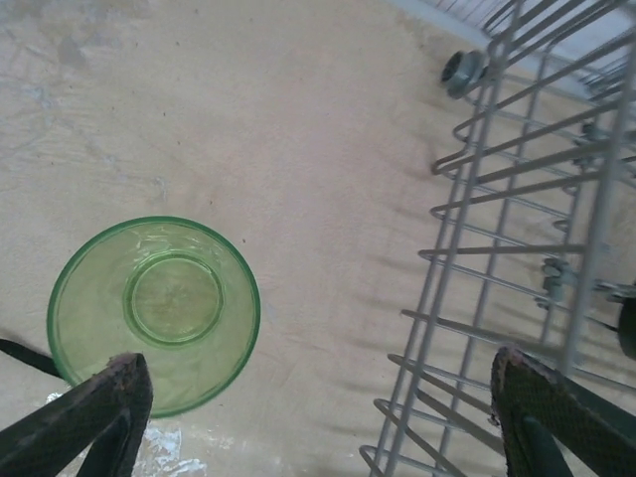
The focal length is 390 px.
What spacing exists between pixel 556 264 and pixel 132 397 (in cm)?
28.9

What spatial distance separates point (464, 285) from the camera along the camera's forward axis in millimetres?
302

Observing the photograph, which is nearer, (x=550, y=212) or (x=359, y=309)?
(x=359, y=309)

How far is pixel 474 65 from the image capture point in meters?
0.28

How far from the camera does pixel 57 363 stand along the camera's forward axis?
14.8cm

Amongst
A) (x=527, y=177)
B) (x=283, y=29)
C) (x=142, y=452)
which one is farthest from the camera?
(x=527, y=177)

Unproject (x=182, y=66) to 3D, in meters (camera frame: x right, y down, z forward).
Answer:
(-0.089, -0.115, 0.260)

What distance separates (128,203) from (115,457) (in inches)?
7.58

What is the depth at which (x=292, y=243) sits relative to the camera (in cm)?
27.0

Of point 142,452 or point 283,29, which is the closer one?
point 142,452

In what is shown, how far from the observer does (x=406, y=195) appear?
0.970 feet

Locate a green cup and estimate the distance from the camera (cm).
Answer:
(154,313), 24.3 cm

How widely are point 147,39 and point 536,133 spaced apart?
0.968 feet

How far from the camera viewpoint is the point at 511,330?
310mm

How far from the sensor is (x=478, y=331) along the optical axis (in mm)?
293

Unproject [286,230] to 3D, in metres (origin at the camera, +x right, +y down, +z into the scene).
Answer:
(-0.019, -0.004, 0.270)

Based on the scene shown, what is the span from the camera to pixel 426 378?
0.945 ft

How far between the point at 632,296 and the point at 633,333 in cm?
2.5
